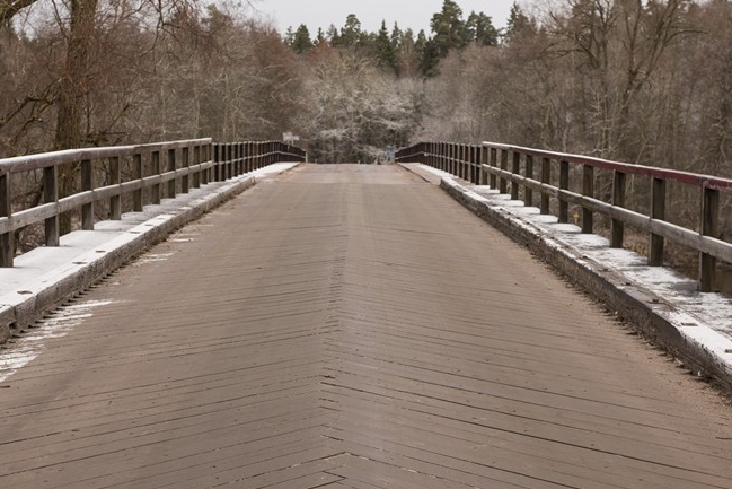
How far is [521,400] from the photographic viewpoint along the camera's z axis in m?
6.26

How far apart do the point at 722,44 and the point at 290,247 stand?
183ft

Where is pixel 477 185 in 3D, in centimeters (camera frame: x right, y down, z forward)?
(253, -133, 2569)

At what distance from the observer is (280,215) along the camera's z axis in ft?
61.6

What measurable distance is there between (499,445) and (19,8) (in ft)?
59.5

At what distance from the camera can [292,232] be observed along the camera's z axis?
15.5 metres

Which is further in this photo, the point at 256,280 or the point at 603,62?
the point at 603,62

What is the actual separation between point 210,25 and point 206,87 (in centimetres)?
4373

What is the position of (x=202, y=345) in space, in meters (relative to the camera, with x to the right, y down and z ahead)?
(-1.12, 0.69, 7.74)

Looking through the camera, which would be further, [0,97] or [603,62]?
[603,62]

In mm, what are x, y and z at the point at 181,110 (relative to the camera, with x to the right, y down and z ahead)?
(-11408, -8277, 69759)

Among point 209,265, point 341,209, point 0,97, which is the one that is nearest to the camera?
point 209,265

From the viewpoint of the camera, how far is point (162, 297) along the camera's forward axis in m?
9.97

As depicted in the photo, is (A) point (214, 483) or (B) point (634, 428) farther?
(B) point (634, 428)

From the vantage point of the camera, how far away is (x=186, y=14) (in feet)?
75.4

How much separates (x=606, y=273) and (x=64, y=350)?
5019 millimetres

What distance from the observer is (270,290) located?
393 inches

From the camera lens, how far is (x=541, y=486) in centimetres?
477

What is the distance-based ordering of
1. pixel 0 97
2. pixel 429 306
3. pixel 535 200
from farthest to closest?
pixel 535 200
pixel 0 97
pixel 429 306

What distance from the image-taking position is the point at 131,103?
28.2m

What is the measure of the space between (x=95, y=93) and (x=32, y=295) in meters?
16.0

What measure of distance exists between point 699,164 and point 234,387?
184 ft

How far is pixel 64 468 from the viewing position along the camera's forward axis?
504cm
